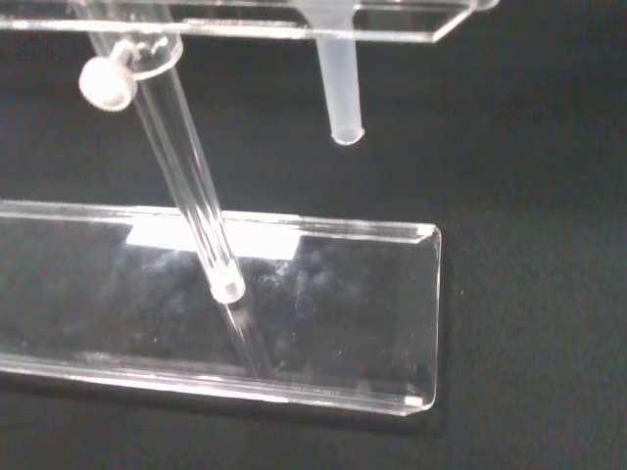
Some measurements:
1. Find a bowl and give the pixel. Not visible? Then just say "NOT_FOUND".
NOT_FOUND
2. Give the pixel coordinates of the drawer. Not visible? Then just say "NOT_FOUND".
NOT_FOUND
3. At which pixel can you see a base plate, and how far away, in inches? Not visible? Then just say "NOT_FOUND".
294,294, 11.3 inches
